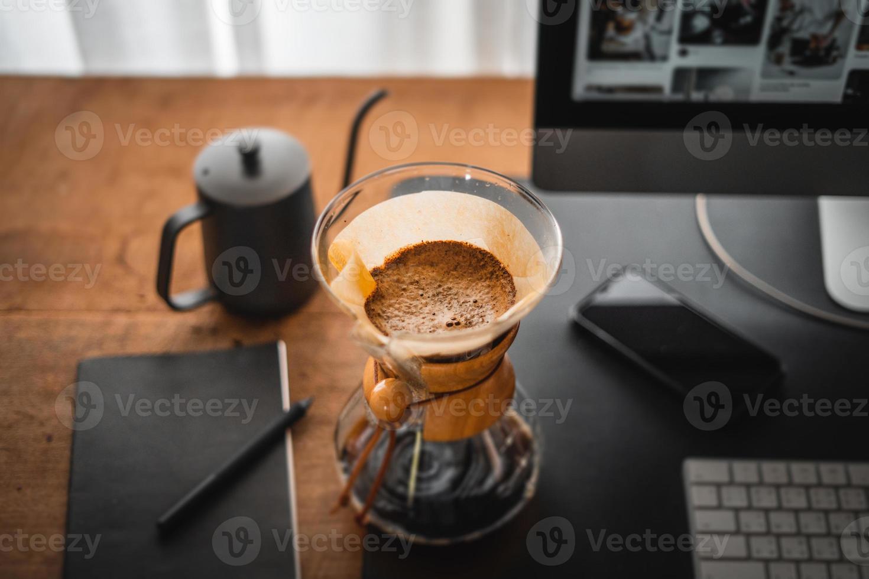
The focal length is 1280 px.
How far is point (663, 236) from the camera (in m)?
0.936
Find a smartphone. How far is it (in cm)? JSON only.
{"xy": [674, 338], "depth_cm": 85.1}
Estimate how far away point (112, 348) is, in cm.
87.7
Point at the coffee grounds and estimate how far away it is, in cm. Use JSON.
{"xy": [440, 288], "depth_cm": 68.6}
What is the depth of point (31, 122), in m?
1.085
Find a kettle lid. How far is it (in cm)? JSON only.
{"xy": [251, 168], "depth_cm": 83.3}
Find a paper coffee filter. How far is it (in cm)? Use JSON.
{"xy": [434, 227], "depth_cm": 71.3}
